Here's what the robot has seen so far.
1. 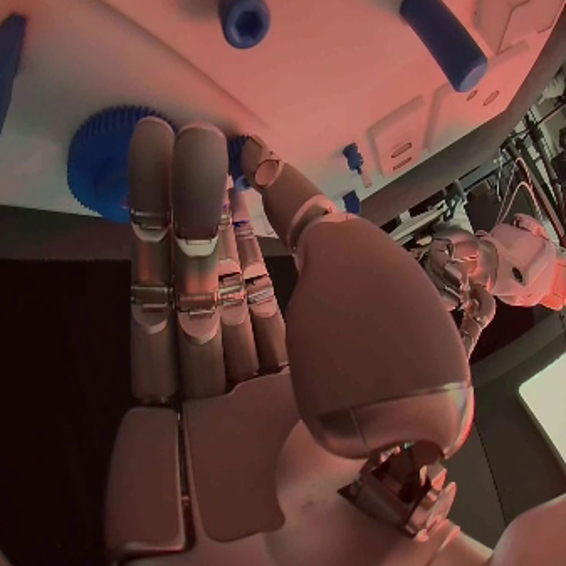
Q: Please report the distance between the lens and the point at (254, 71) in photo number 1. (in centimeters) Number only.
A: 7.4
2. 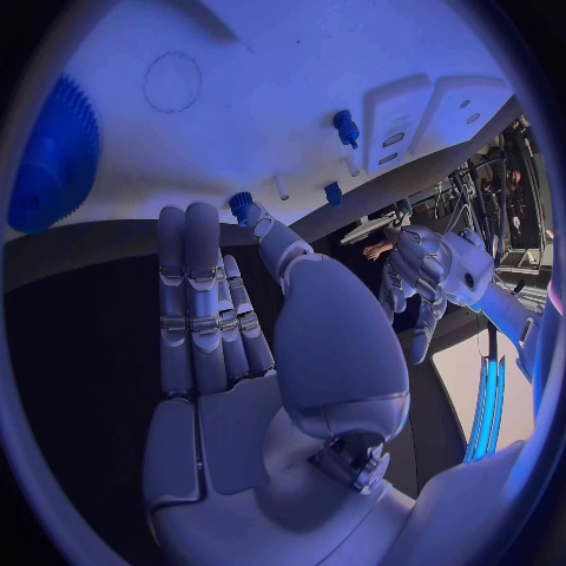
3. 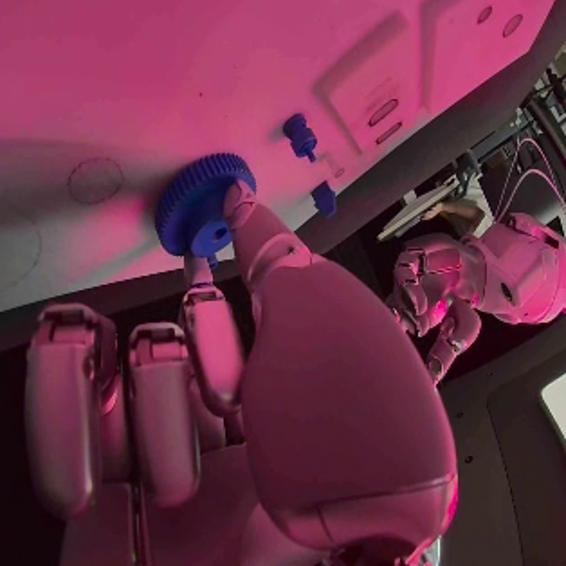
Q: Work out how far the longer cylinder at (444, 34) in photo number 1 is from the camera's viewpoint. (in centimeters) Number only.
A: 4.7
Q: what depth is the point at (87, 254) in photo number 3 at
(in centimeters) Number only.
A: 11.0
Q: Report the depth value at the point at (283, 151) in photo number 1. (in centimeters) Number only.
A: 14.7
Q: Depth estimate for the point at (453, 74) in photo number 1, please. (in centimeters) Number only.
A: 5.2
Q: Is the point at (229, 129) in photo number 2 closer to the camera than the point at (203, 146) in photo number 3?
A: yep
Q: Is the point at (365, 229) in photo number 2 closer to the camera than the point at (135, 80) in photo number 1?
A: nope
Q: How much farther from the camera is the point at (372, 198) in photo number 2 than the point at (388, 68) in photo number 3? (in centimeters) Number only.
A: 21.8
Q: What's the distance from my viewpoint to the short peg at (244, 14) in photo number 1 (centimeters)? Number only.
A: 4.0
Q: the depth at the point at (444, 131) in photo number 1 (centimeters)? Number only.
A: 19.4
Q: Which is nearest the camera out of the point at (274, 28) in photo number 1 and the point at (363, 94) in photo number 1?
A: point at (274, 28) in photo number 1
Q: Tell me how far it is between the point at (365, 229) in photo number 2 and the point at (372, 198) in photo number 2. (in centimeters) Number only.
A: 123.9
